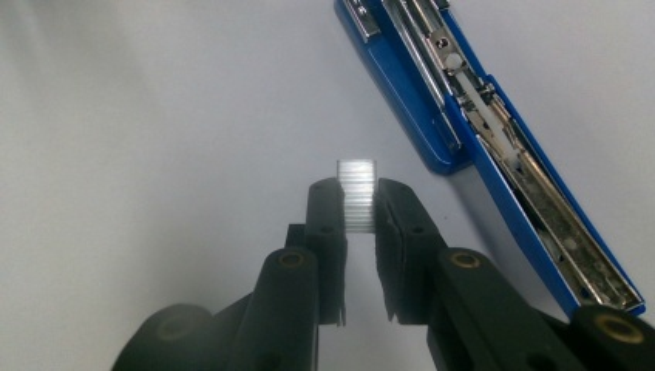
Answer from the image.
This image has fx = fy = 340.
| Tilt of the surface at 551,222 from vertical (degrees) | 76° |
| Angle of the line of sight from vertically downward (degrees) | 15° |
